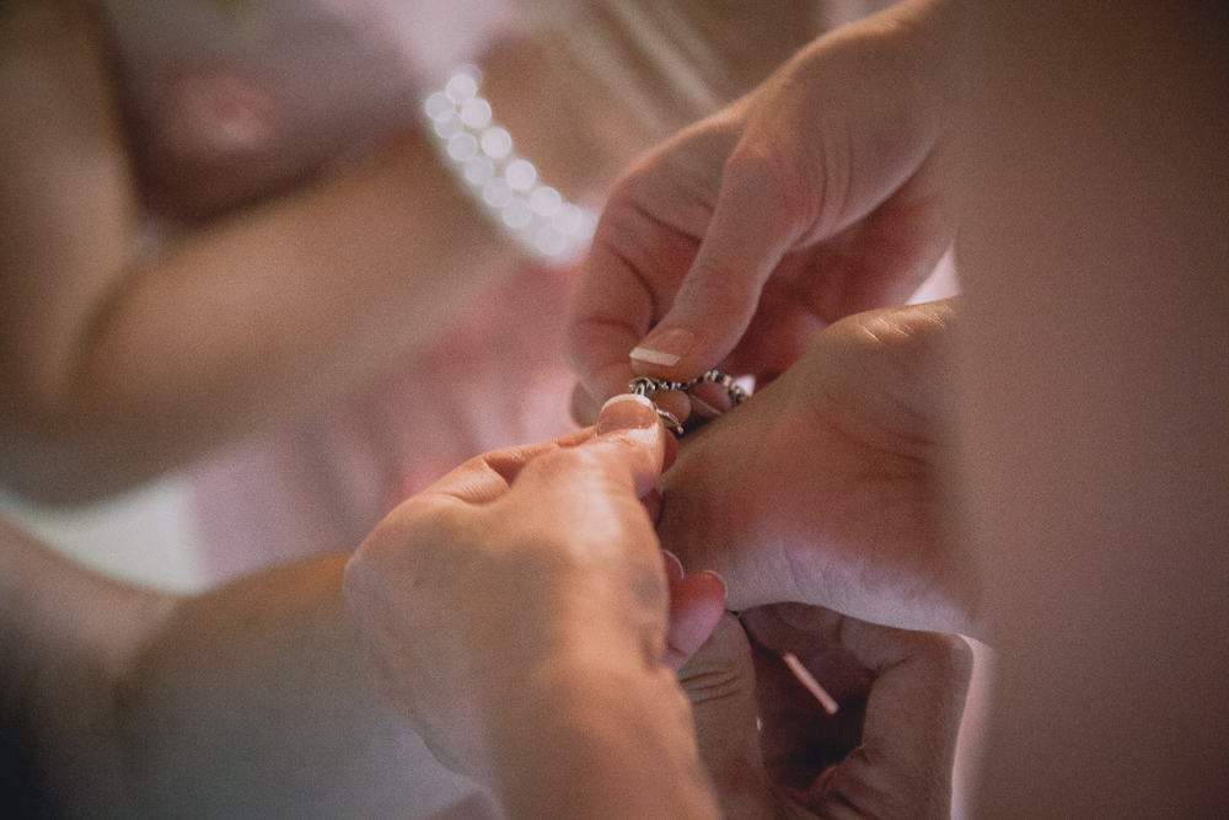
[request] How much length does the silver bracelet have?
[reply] 0.067 m
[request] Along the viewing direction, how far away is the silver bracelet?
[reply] 0.272 m
